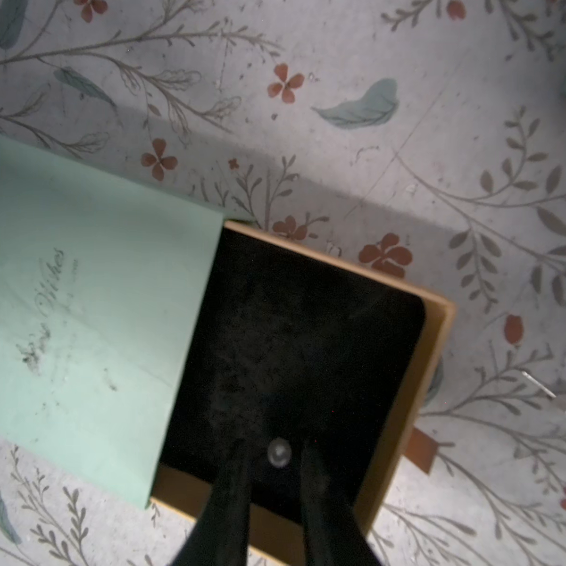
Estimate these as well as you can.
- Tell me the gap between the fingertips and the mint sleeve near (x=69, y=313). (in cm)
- Approximately 8 cm
